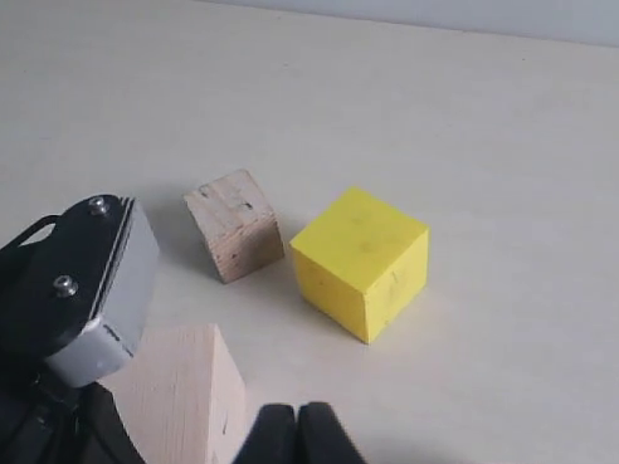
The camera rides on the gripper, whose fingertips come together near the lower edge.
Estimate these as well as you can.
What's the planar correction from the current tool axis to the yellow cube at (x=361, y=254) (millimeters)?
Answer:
It's 44 millimeters to the right and 40 millimeters down in the gripper's frame.
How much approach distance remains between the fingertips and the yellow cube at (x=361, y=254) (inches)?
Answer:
9.5 inches from the fingertips.
